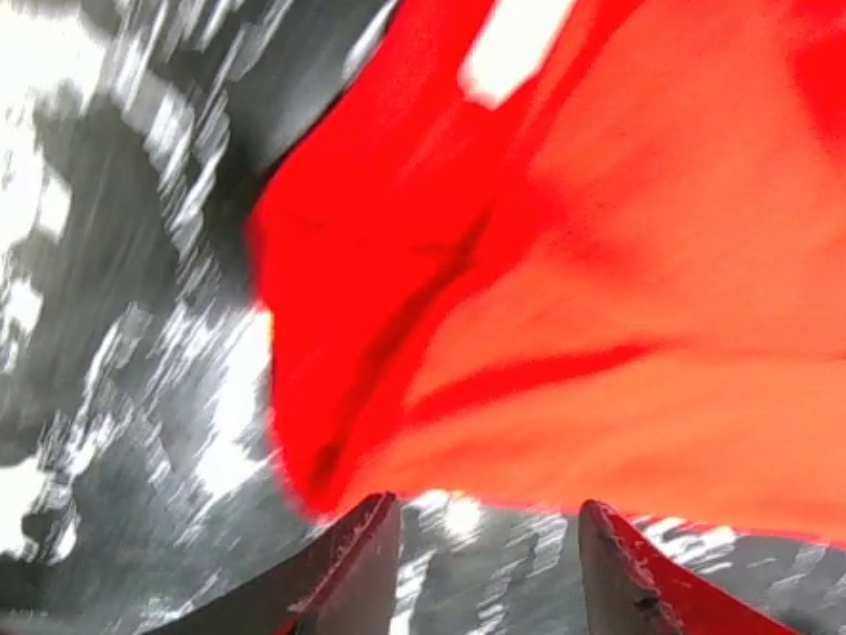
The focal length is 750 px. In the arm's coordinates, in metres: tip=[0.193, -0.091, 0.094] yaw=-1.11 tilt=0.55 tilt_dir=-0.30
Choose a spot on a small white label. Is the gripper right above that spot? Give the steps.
Small white label: at (523, 27)
Where the gripper would land: (384, 369)
Error right in the picture ≈ 0.041 m
Error up in the picture ≈ 0.089 m
Picture right, in the arm's axes = (cos(yaw), sin(yaw)) = (cos(-1.11), sin(-1.11)) = (0.445, -0.896)
Picture up, in the arm's axes = (-sin(yaw), cos(yaw)) = (0.896, 0.445)
Move = error right · picture right + error up · picture up = 0.041 · (0.445, -0.896) + 0.089 · (0.896, 0.445) = (0.098, 0.003) m
Goal = tip + move = (0.193, -0.091) + (0.098, 0.003) = (0.291, -0.088) m
Distance to move = √(0.098² + 0.003²) = 0.098 m
Lined up (within 0.02 m)? 0.098 ≥ 0.02, so no
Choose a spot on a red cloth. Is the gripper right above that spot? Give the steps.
Red cloth: at (759, 269)
Where the gripper would land: (384, 369)
Error right in the picture ≈ 0.134 m
Error up in the picture ≈ 0.016 m
Picture right, in the arm's axes = (cos(yaw), sin(yaw)) = (cos(-1.11), sin(-1.11)) = (0.445, -0.896)
Picture up, in the arm's axes = (-sin(yaw), cos(yaw)) = (0.896, 0.445)
Move = error right · picture right + error up · picture up = 0.134 · (0.445, -0.896) + 0.016 · (0.896, 0.445) = (0.074, -0.113) m
Goal = tip + move = (0.193, -0.091) + (0.074, -0.113) = (0.267, -0.204) m
Distance to move = √(0.074² + (-0.113)²) = 0.135 m
Lined up (within 0.02 m)? 0.135 ≥ 0.02, so no
